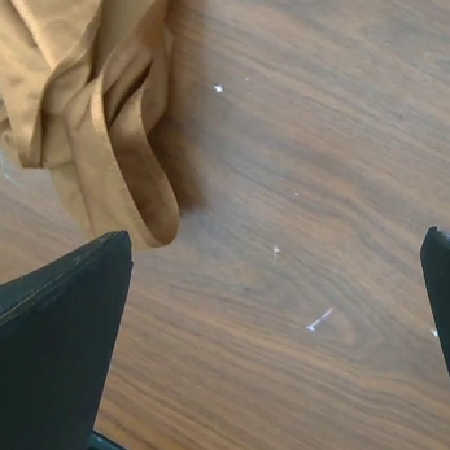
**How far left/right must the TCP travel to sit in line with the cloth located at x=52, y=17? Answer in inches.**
I'd say 5.2 in left.

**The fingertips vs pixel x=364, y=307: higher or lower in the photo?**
The fingertips are higher in the photo.

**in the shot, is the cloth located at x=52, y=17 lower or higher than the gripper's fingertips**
The cloth located at x=52, y=17 is higher in the shot.

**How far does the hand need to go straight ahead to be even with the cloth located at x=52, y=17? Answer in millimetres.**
Around 182 mm forward.

